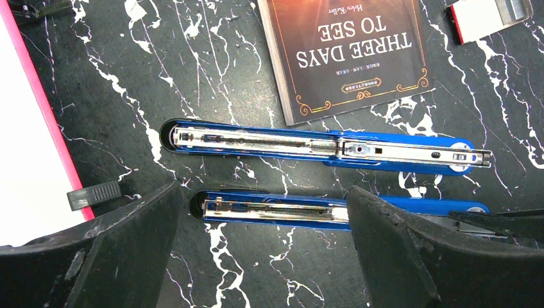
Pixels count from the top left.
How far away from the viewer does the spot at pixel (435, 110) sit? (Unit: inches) Approximately 10.5 in.
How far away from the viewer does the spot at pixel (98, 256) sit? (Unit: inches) Approximately 3.0 in.
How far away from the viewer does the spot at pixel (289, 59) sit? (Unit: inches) Approximately 8.8 in.
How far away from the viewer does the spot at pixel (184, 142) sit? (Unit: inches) Approximately 8.3 in.
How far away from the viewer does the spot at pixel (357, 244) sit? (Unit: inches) Approximately 5.2 in.
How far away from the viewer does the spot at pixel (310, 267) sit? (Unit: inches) Approximately 10.1 in.
